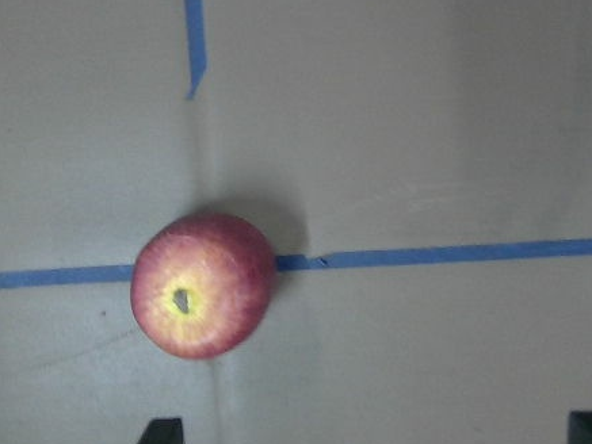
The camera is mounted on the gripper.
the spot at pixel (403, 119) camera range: 14.1 in
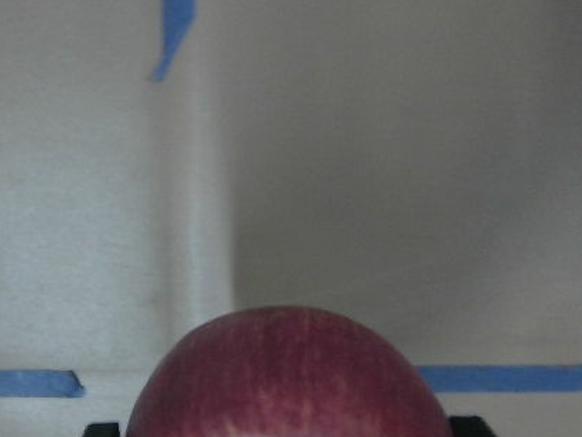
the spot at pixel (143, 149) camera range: 7.9 in
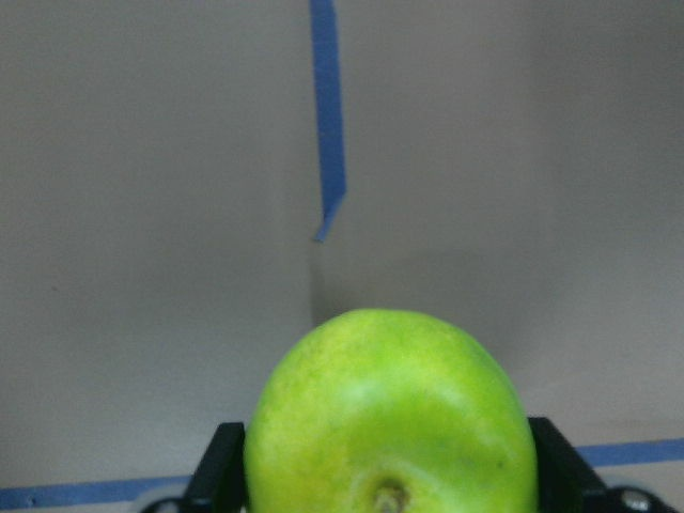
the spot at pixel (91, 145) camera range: 7.9 in
